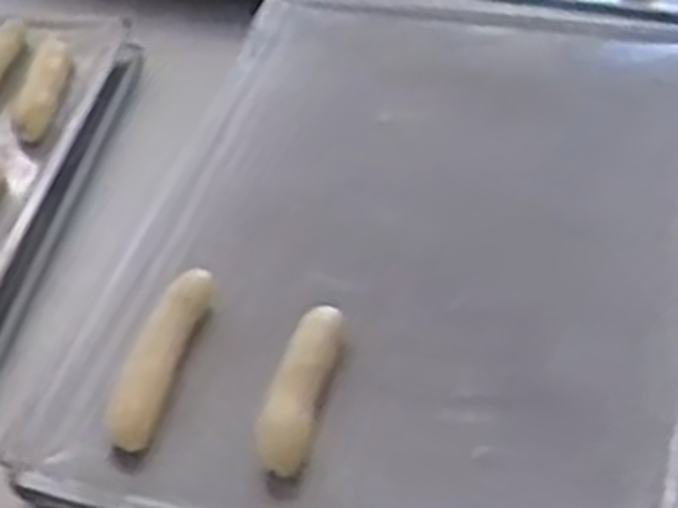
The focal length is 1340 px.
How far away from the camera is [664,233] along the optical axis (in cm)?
79.8

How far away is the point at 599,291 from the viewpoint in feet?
2.501

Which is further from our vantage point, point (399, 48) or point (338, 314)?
point (399, 48)

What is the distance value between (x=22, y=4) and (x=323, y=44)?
302 mm

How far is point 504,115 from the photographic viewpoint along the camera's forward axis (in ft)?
2.870

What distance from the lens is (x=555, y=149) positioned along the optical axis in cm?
85.2

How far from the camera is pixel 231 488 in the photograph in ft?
2.204

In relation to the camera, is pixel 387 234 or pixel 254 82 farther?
pixel 254 82

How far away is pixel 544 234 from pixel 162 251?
8.97 inches

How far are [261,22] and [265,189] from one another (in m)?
0.212

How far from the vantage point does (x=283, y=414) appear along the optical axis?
2.250ft

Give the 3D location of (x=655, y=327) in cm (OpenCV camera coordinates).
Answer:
(17.2, 4.0, 74.8)

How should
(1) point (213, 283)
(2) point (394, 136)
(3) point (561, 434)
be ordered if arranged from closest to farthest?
(3) point (561, 434) < (1) point (213, 283) < (2) point (394, 136)

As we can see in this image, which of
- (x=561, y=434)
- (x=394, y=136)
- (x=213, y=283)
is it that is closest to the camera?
(x=561, y=434)

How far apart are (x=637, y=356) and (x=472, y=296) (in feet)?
0.307

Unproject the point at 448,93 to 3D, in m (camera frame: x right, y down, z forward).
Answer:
(0.071, -0.105, 0.892)

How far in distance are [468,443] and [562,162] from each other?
226 mm

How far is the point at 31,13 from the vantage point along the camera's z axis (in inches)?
42.88

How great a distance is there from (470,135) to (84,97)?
0.297m

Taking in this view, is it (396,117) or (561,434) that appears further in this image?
(396,117)

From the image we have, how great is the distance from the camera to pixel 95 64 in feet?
3.286

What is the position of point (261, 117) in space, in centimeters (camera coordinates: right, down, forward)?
(-5.0, -8.9, 86.7)

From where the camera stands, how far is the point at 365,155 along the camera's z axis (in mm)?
839
